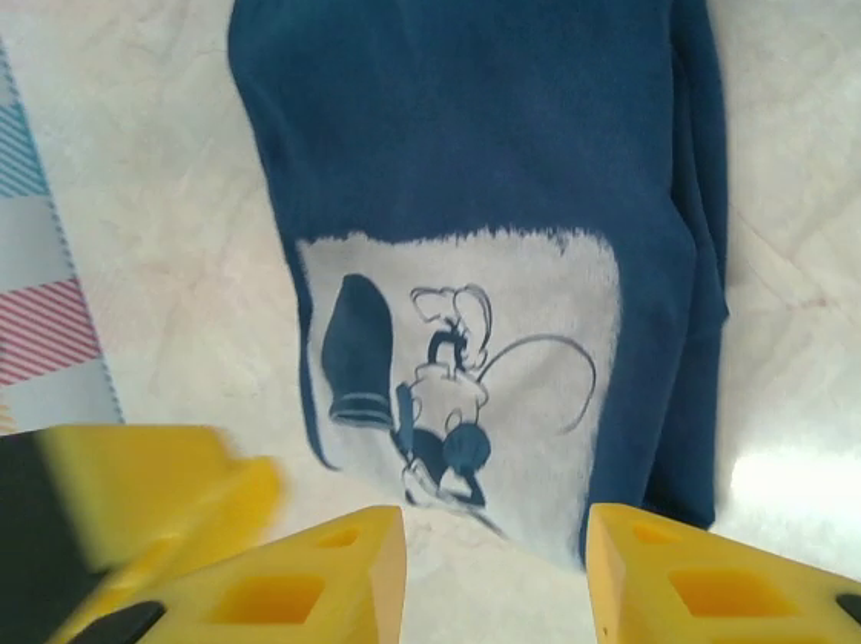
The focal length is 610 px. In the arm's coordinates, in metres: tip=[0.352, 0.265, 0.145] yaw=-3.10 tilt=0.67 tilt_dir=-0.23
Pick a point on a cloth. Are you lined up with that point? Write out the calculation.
Cloth: at (485, 115)
Going straight down, the gripper lands at: (741, 319)
Error right in the image ≈ -0.084 m
Error up in the image ≈ 0.065 m
Image right, in the arm's axes = (cos(yaw), sin(yaw)) = (cos(-3.10), sin(-3.10)) = (-0.999, -0.042)
Image up, in the arm's axes = (-sin(yaw), cos(yaw)) = (0.042, -0.999)
Move = error right × image right + error up × image up = -0.084 × (-0.999, -0.042) + 0.065 × (0.042, -0.999) = (0.087, -0.061) m
New position = tip + move = (0.352, 0.265) + (0.087, -0.061) = (0.439, 0.204) m
Length of the move = √(0.087² + (-0.061)²) = 0.106 m
Lined up (within 0.02 m)? 0.106 ≥ 0.02, so no
